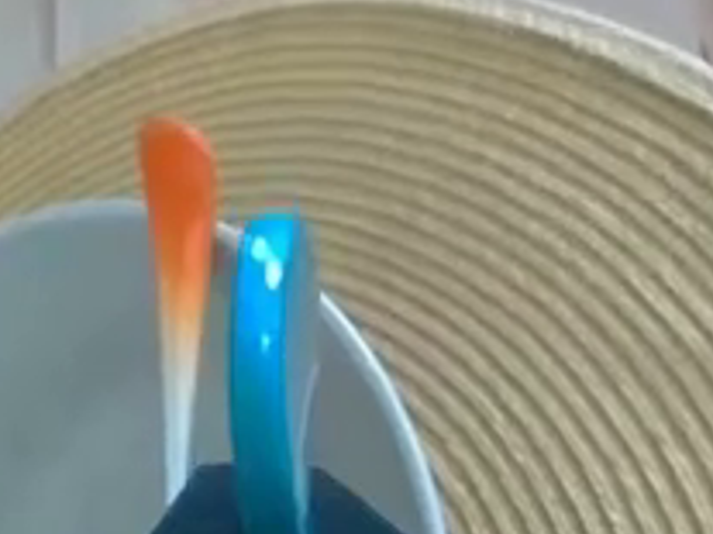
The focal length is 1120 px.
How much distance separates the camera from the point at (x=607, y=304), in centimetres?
24.7 cm

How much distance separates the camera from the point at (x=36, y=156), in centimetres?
33.1 cm

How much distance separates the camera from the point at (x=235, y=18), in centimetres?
31.3 cm

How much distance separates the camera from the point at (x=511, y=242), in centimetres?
26.0 cm

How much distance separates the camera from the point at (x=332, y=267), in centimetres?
27.7 cm

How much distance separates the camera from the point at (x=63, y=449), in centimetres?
28.0 cm

